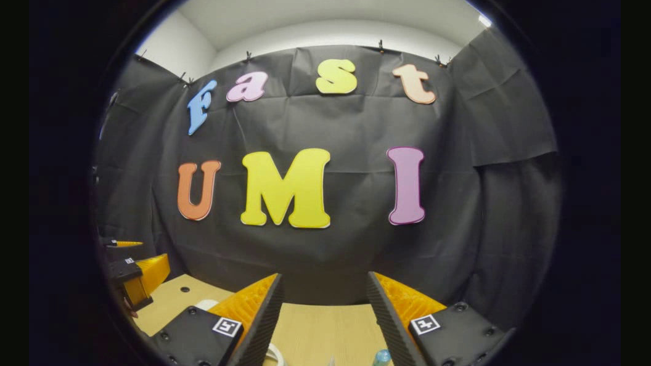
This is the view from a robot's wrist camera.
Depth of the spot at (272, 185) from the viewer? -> 80.8 centimetres
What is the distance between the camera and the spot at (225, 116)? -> 94.3 centimetres
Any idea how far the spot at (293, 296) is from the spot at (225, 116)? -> 106.5 centimetres
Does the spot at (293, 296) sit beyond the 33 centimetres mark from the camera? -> yep
